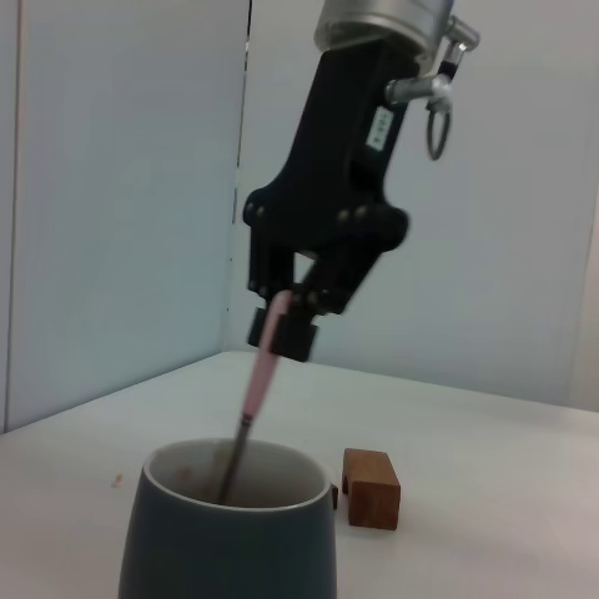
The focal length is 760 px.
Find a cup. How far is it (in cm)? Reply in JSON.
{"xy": [265, 543], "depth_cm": 27.9}
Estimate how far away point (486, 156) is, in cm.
81.7
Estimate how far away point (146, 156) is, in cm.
72.5
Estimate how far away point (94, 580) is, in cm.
39.2
